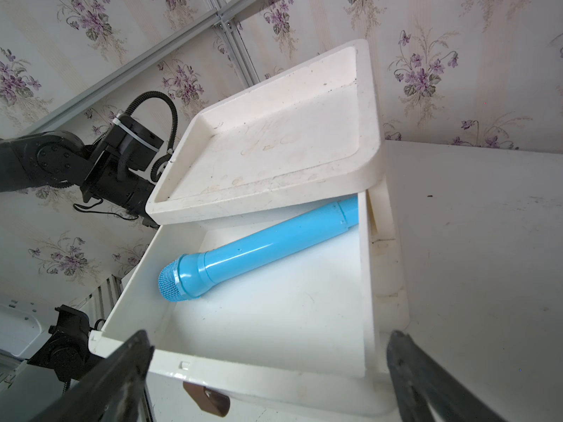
Distance of the point at (535, 341) from the lens? Round it.

roughly 27 centimeters

What distance separates the point at (274, 316) from the camera? Round it.

roughly 22 centimeters

How far does the point at (526, 160) lie from the point of view of this shot? Round it.

roughly 42 centimeters

From where this photo was taken, how far away is the point at (335, 285)? Round it.

roughly 22 centimeters

Checking: how far is the point at (10, 353) from my camera right now? Round it.

roughly 33 centimeters

